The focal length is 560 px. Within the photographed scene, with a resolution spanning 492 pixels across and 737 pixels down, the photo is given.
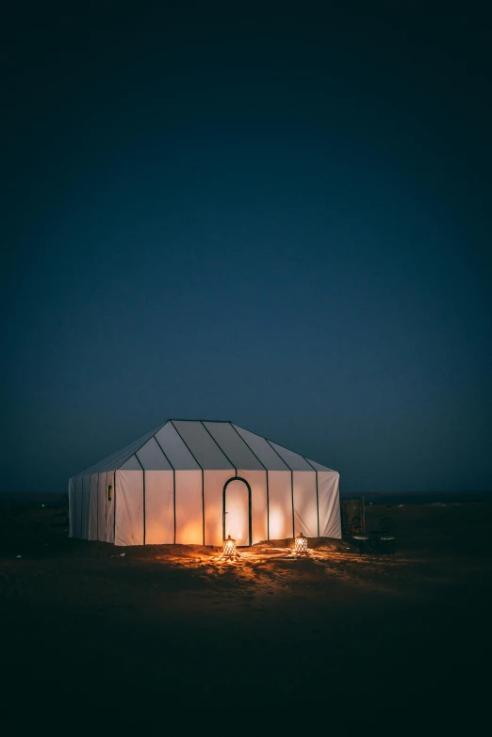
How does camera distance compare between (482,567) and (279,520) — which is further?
(279,520)

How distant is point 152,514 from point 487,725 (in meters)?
13.4

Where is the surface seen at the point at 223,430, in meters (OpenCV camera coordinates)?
(-0.83, 2.32, 20.94)

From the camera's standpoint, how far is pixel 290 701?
16.3 ft

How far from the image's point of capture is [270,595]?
9.87 metres

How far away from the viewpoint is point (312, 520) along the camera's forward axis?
62.5ft

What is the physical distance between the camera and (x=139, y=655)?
6.24m

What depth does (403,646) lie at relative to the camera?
6625 millimetres

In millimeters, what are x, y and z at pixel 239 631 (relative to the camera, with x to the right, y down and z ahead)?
(-80, 3438, 7344)

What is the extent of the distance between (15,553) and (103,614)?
376 inches

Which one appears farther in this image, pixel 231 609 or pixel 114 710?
pixel 231 609

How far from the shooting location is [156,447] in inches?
738

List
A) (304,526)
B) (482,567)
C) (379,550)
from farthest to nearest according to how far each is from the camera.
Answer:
(304,526) > (379,550) > (482,567)

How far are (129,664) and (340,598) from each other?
469cm

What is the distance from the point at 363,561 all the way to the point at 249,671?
9.23 meters

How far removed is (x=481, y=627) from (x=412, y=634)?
111 centimetres

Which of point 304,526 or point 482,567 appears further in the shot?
point 304,526

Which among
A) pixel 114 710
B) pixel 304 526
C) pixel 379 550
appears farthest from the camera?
pixel 304 526

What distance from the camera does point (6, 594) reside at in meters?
9.81

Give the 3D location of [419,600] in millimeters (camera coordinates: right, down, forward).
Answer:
(2888, 3850, 9328)

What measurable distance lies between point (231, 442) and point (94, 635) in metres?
13.1

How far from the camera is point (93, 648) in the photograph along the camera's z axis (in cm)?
649

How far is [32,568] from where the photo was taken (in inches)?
505
